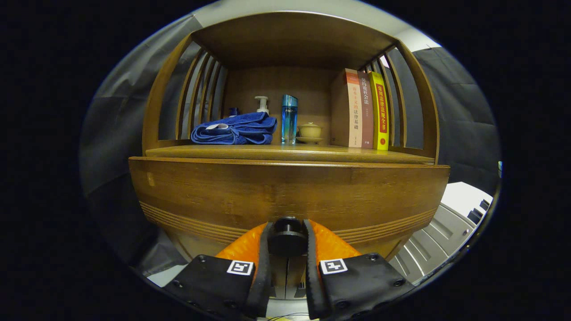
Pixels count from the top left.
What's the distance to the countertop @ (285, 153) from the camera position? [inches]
7.1

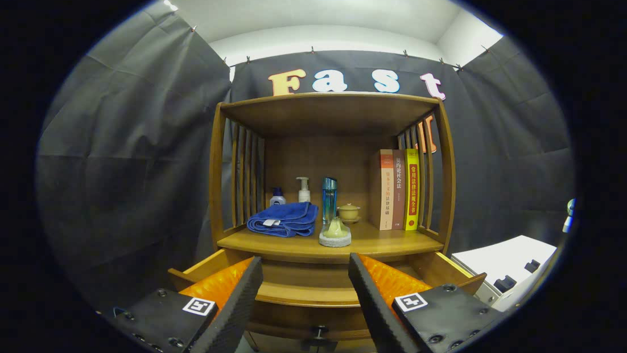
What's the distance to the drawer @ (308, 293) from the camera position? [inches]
15.0

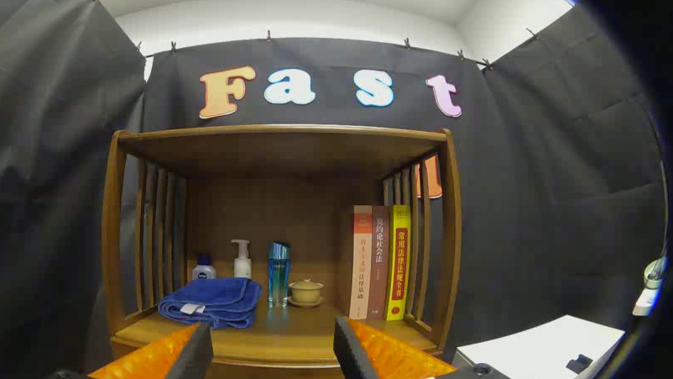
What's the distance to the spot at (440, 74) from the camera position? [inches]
64.3

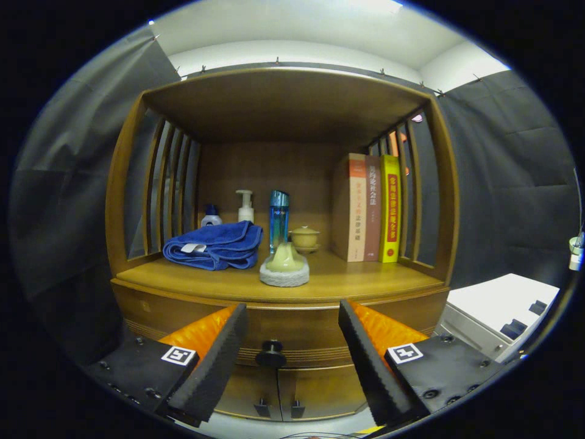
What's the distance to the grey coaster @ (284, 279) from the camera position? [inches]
11.1

